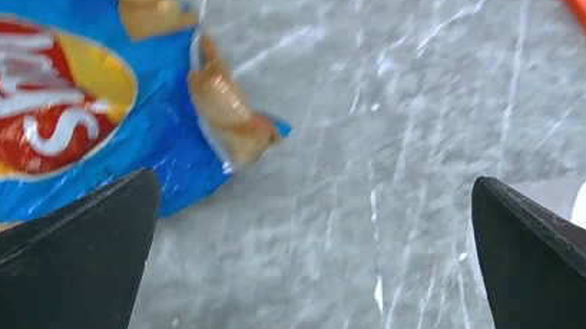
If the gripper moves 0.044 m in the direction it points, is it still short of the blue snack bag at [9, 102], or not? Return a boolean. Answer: True
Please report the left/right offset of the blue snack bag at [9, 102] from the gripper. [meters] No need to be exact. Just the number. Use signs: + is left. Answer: 0.13
